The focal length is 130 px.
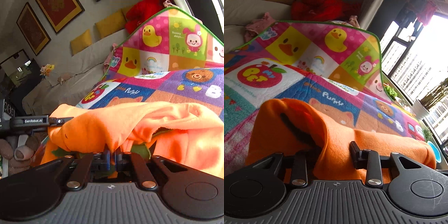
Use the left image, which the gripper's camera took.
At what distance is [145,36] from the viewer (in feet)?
1.918

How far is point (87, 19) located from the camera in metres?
1.396

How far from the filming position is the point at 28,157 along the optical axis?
216 millimetres

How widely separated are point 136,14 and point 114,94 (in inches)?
38.35

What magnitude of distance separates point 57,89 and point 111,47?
0.922 m

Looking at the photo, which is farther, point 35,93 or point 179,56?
point 35,93

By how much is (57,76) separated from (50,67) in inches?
15.79

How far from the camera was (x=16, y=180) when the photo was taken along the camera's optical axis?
0.157 ft

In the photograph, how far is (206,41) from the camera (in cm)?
41.1

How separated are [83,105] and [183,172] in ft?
1.628

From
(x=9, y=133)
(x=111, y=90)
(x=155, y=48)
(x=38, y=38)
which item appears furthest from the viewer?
(x=38, y=38)

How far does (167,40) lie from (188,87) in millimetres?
378

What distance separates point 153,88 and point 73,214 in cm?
37.0

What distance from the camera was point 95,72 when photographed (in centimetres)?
118.0

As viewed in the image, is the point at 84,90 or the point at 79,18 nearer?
the point at 84,90

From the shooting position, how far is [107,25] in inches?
50.40

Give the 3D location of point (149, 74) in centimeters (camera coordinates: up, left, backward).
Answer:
(13.8, -13.7, -45.1)

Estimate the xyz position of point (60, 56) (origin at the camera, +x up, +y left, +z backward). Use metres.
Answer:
(0.993, 0.916, -2.027)

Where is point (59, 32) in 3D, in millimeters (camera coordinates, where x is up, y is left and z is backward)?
(1305, 841, -1677)

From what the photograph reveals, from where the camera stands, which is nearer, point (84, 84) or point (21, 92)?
point (84, 84)

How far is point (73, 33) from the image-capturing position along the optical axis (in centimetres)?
162.3

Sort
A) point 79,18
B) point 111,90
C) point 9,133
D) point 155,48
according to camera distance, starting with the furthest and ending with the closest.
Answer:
point 79,18, point 155,48, point 111,90, point 9,133

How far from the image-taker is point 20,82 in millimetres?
2190
